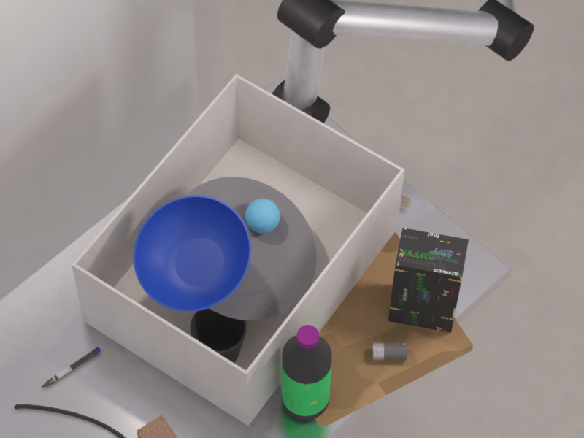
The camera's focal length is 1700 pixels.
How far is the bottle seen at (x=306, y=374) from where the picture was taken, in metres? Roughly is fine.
2.3 m.

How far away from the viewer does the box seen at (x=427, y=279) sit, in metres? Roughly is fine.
2.4 m.

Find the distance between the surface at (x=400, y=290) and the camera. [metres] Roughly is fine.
2.4 m.

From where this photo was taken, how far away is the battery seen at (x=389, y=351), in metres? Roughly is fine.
2.5 m.

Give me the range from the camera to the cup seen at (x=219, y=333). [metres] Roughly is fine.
2.5 m.

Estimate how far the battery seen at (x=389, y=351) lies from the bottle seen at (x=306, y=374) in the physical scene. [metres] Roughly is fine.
0.2 m.

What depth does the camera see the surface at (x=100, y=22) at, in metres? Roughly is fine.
2.7 m.

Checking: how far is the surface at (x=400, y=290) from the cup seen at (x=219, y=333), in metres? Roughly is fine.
0.3 m.

